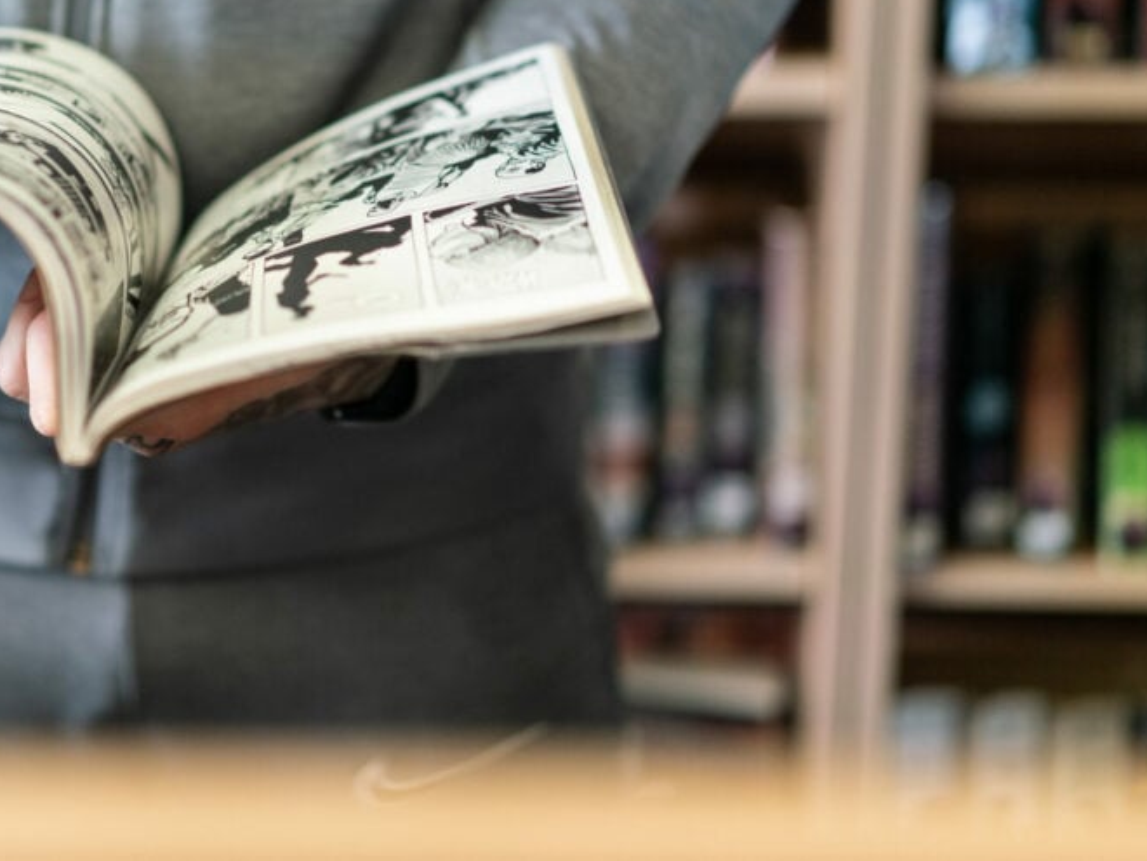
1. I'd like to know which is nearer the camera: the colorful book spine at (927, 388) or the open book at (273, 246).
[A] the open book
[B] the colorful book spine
A
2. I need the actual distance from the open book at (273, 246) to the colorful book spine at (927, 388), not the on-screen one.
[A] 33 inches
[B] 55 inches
A
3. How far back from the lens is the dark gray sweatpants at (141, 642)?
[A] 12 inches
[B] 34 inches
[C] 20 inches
B
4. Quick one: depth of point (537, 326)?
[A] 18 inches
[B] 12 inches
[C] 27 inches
C
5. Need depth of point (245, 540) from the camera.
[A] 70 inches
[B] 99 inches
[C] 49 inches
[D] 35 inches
D
